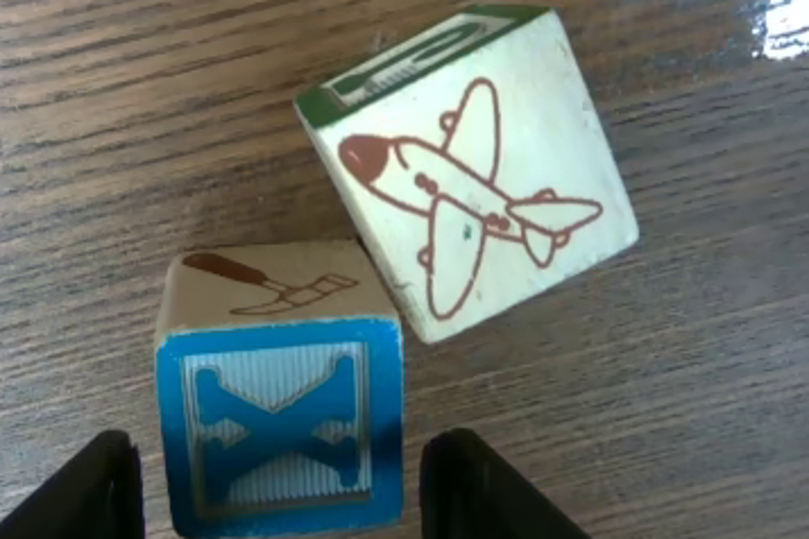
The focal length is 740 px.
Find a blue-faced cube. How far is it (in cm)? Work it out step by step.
Position in the image: (279, 338)
Edges: (160, 397), (402, 381)
Size in the image = √((402 - 160)² + (397 - 381)²) = 243 px
Actual size ≈ 2.9 cm
Depth = focal length · actual size / size in the image = 740 · 2.9 / 243 = 8.8 cm
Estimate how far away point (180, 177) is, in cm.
11.2
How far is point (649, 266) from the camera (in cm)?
12.2
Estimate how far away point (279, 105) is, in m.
0.111
